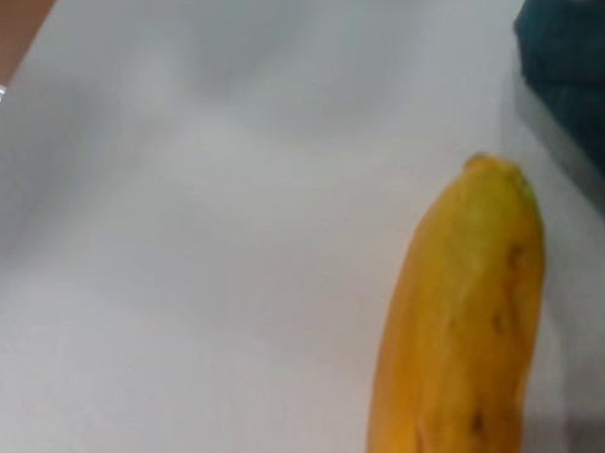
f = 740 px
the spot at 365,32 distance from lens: 30.1 cm
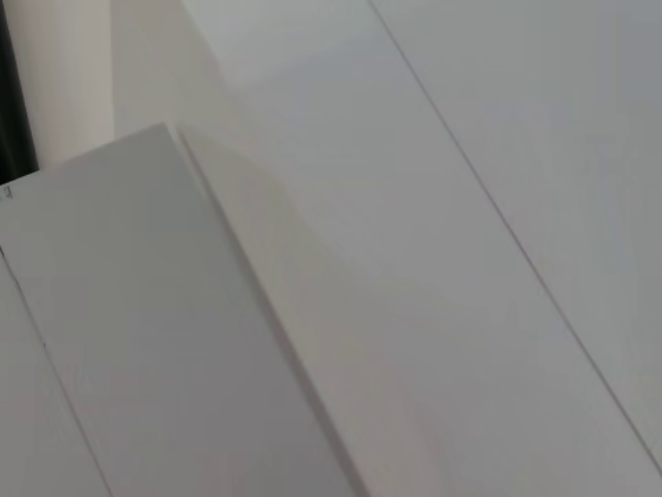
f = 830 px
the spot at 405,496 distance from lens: 109.5 cm
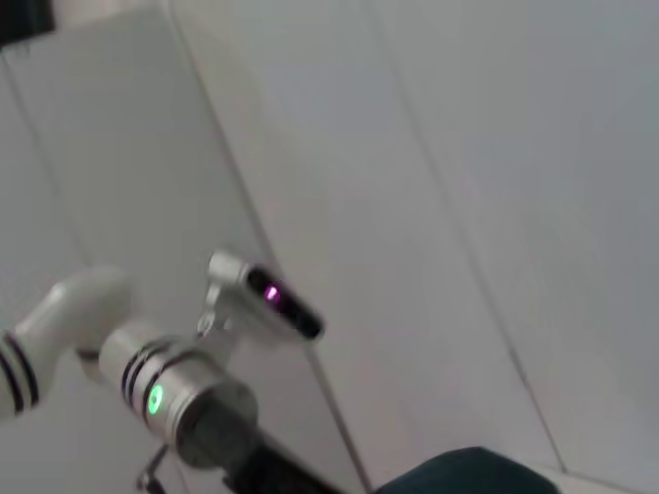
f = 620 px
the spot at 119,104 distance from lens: 127.2 cm
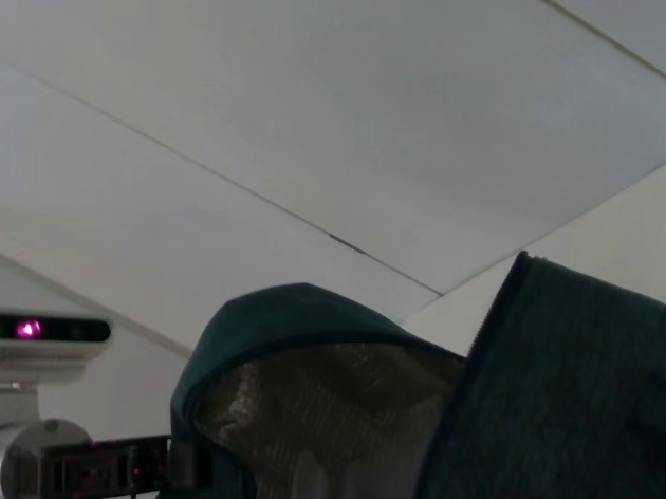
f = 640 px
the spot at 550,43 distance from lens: 39.8 cm
